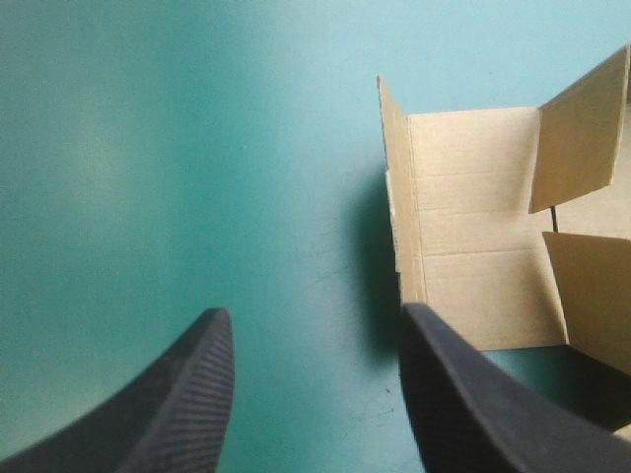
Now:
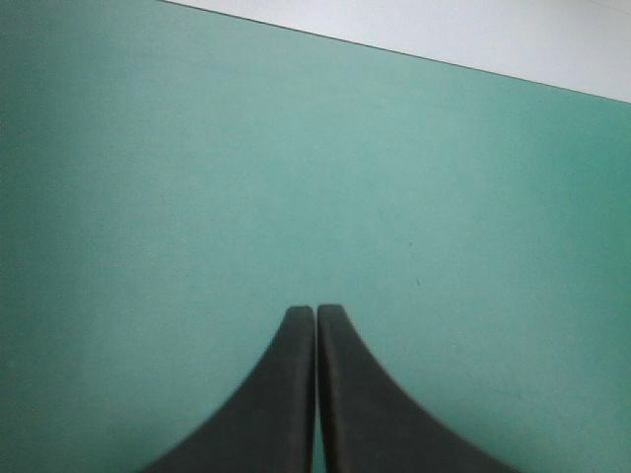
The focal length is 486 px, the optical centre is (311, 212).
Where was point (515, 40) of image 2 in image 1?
out of view
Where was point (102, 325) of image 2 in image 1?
[278, 132]
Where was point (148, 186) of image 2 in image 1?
[296, 54]
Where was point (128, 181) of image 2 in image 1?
[285, 52]
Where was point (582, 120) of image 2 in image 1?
out of view
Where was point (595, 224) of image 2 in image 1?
out of view
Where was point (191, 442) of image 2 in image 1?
on the gripper
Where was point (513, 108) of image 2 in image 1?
out of view
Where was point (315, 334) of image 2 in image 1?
on the gripper
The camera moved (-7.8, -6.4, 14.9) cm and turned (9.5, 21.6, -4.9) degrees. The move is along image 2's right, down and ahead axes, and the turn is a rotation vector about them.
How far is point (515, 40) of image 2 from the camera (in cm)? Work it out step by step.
In image 1: out of view, so can't triangulate
Estimated depth ≈ 51.1 cm
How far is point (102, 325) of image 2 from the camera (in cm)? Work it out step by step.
In image 1: (278, 132)
Lens distortion: small
With the camera's turn undone = (278, 132) rotated by (-9.5, -21.6, 4.9) degrees = (86, 199)
Disparity in y = 199 − 325 = -126 px
Pixels from centre = 199 − 212 = -13 px
Depth = (focal length × move down − pixels from centre × move ahead) / disparity = (486 × (-6.4) − (-13) × 14.9) / (-126) = (-3110.4 − (-193.7)) / (-126) = -2916.7 / (-126) = 23.1 cm
